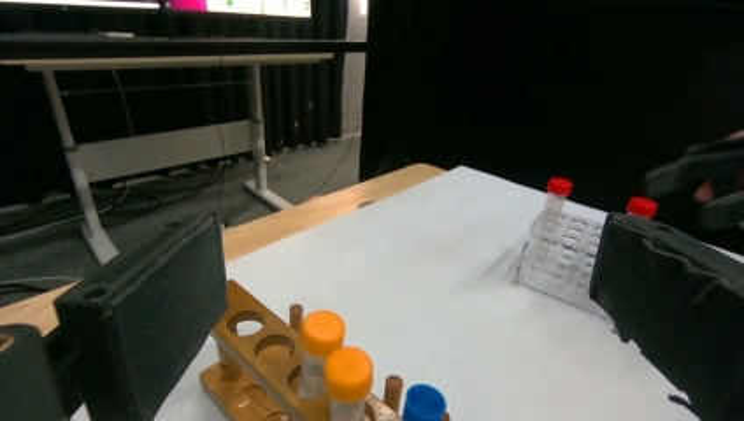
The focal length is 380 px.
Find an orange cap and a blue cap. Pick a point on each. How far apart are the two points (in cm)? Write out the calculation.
Orange cap: at (350, 362), depth ~ 16.3 cm
Blue cap: at (422, 397), depth ~ 15.5 cm
Gap in the image plane ~ 3.2 cm
Depth gap = 16.3 - 15.5 = 0.8 cm
Straight-line distance = sqrt(gap in the image plane**2 + depth gap**2) = sqrt(3.2**2 + 0.8**2) = 3.3 cm
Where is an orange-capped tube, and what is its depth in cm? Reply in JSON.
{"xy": [323, 327], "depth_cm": 18.2}
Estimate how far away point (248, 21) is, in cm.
200.4
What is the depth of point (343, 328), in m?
0.18
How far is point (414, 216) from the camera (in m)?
0.57
